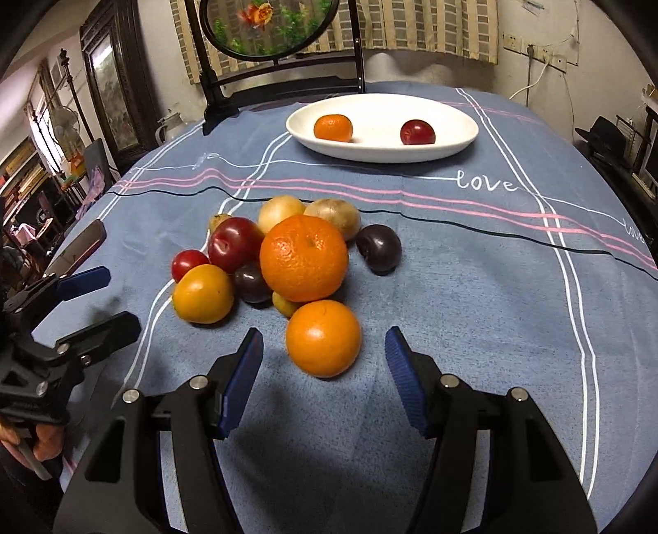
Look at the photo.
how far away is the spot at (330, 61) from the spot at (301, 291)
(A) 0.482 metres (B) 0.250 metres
(A)

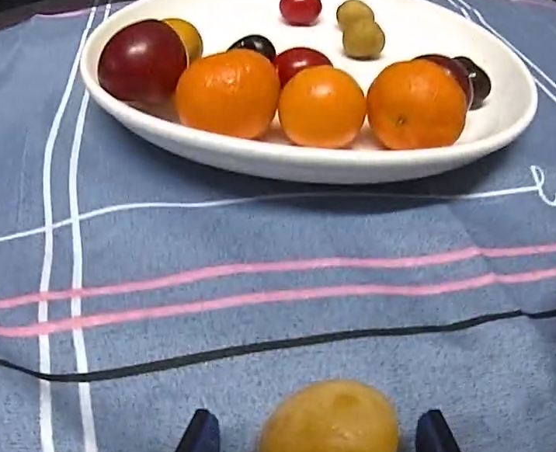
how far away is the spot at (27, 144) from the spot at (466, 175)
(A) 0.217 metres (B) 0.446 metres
(A)

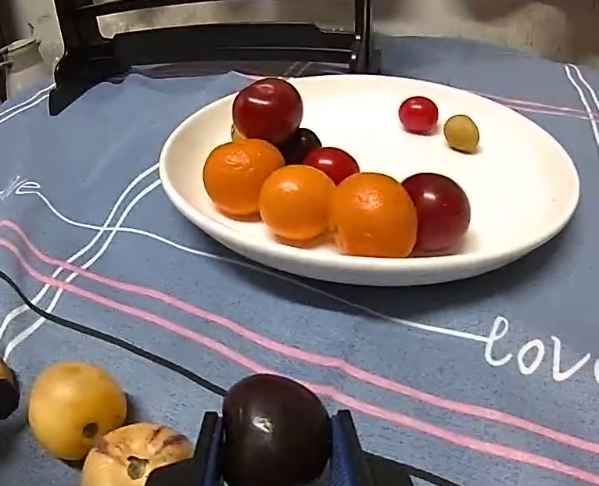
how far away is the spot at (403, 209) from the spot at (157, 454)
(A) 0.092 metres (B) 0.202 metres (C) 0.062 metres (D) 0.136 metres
(D)

